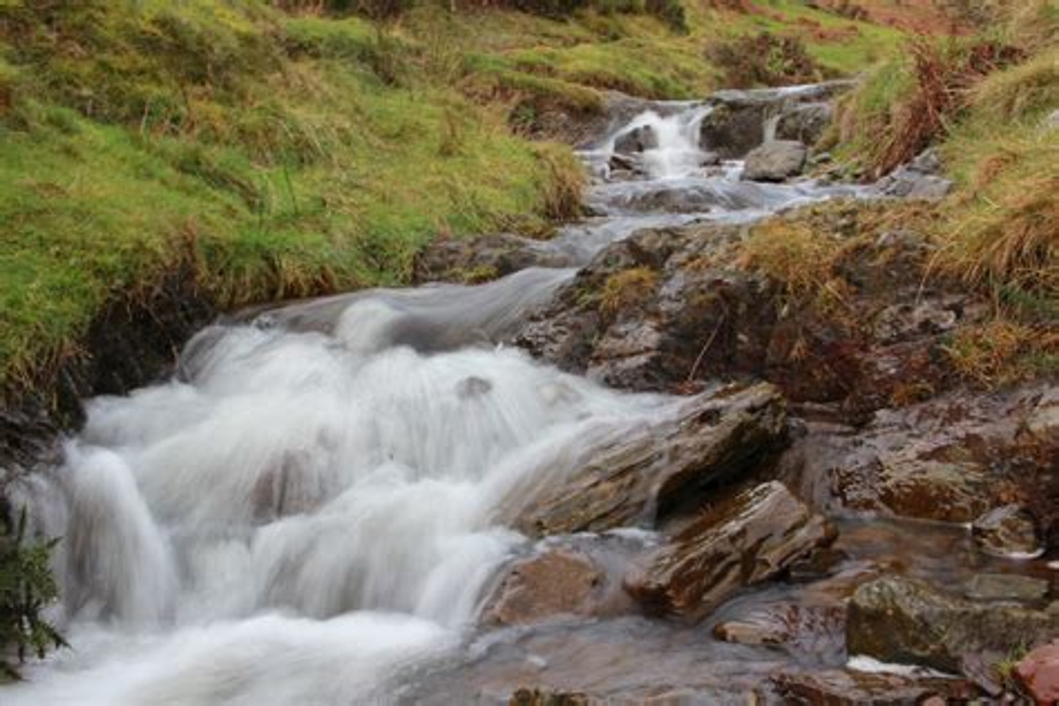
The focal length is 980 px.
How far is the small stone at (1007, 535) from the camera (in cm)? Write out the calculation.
Opposite edges: (970, 533), (1038, 533)
Actual size ~ 31.2 cm
Size in the image = 1038 - 970 = 68 px
Depth = focal length * actual size / size in the image = 980 * 31.2 / 68 = 449.6 cm
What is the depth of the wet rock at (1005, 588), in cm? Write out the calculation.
Opposite edges: (962, 586), (1048, 589)
Actual size ~ 35.0 cm
Size in the image = sqrt((1048 - 962)**2 + (589 - 586)**2) = 86 px
Depth = focal length * actual size / size in the image = 980 * 35.0 / 86 = 398.8 cm
